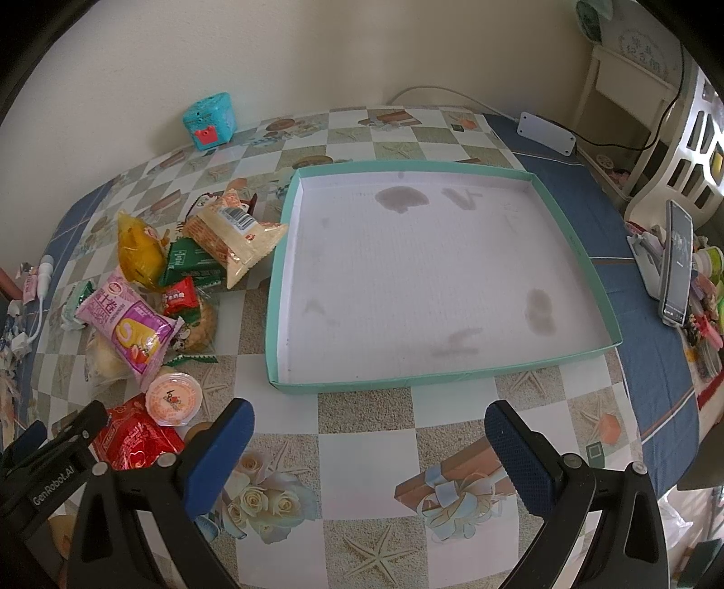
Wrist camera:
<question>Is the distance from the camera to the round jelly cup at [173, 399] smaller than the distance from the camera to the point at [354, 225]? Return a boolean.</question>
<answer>true</answer>
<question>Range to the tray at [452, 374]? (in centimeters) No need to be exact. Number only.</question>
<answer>17</answer>
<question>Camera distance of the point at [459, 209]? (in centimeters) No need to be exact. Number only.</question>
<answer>27</answer>
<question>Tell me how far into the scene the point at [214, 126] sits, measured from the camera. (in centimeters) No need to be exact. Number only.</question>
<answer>34</answer>
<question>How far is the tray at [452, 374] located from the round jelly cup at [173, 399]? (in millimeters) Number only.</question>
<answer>201</answer>
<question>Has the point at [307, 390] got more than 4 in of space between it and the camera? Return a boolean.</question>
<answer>true</answer>
